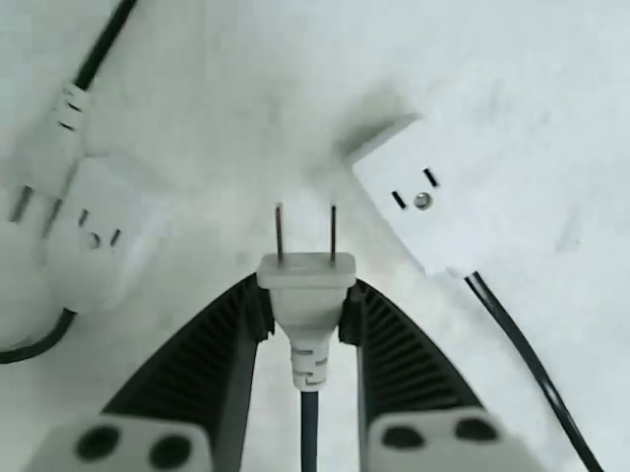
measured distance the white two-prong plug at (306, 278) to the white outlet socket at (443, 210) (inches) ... 2.6
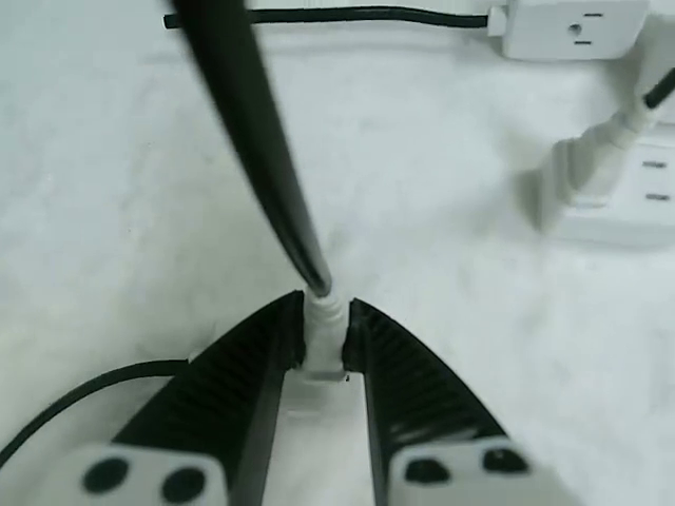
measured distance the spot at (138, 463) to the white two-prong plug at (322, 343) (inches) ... 2.2
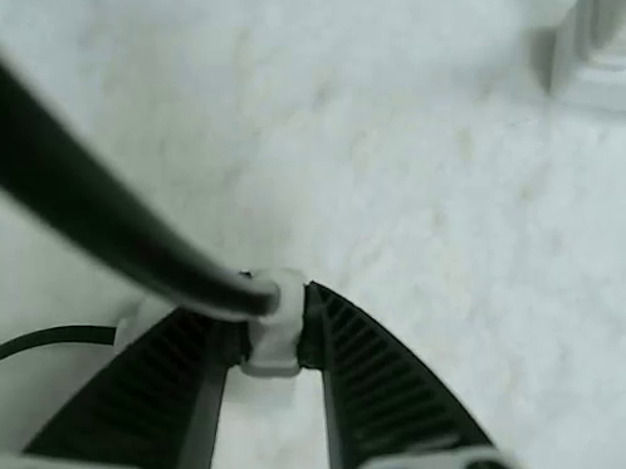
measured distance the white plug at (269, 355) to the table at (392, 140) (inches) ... 3.7
